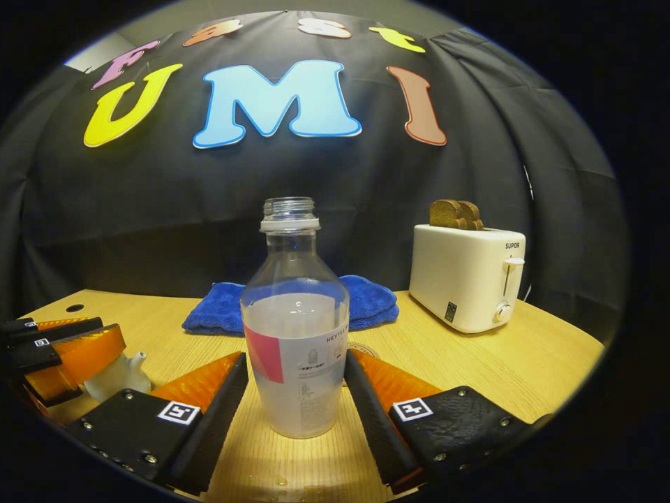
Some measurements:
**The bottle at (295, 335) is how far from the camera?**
9.2 cm

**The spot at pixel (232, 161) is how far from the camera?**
37.0 cm

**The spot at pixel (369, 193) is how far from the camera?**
44.0 cm

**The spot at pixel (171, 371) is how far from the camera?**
17.2 cm

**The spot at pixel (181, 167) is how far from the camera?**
34.5 cm

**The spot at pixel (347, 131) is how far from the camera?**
40.8 cm

